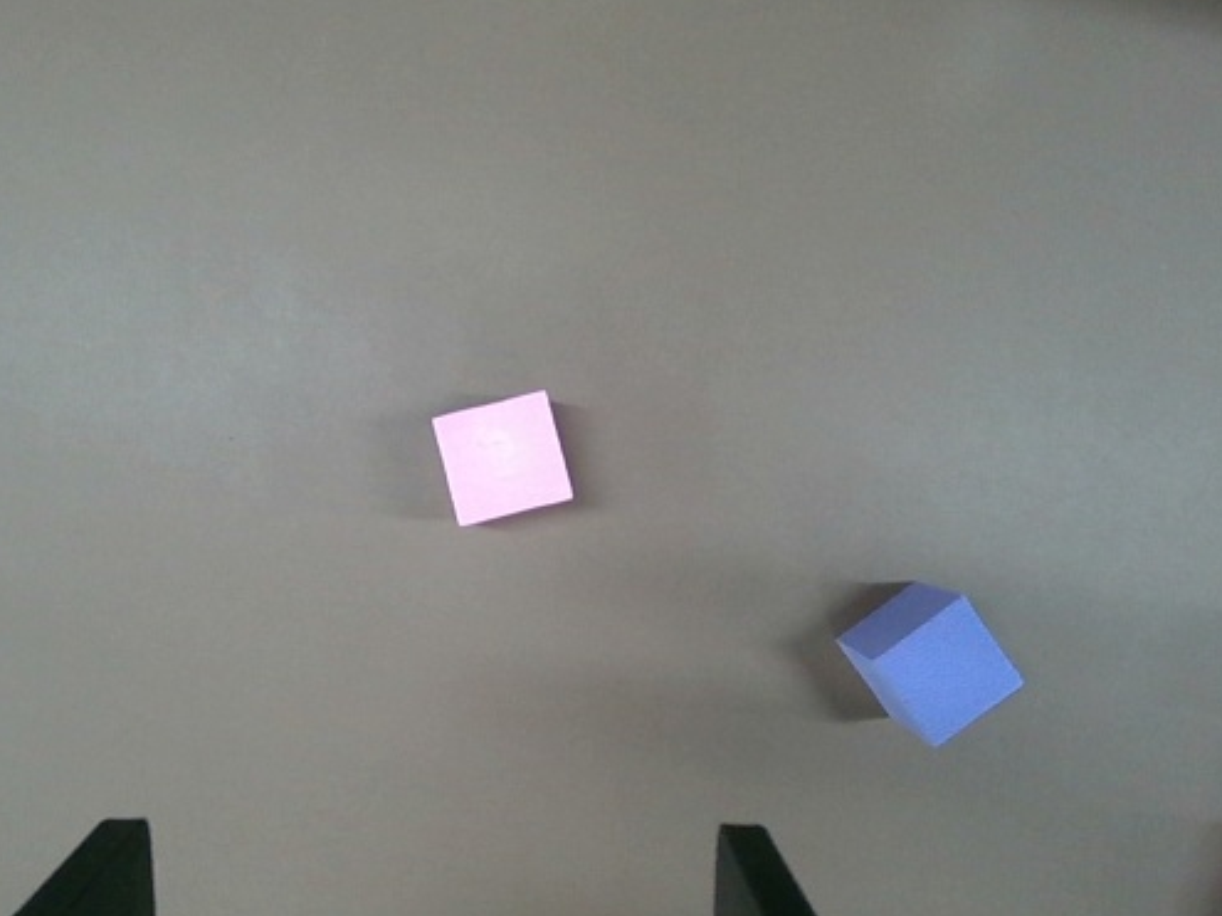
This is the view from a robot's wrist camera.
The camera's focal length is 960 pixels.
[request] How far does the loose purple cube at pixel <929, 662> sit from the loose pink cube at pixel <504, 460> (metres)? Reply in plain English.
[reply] Between the loose pink cube at pixel <504, 460> and the loose purple cube at pixel <929, 662>, the distance is 0.255 metres.
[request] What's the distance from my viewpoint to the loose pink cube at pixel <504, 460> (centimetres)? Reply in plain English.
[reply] Seen from the camera, the loose pink cube at pixel <504, 460> lies at a depth of 51.3 centimetres.
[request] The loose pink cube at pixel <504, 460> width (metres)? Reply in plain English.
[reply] To grasp the loose pink cube at pixel <504, 460>, the gripper must open about 0.063 metres.
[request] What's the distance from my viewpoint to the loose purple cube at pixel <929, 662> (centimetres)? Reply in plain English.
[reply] The depth of the loose purple cube at pixel <929, 662> is 51.7 centimetres.
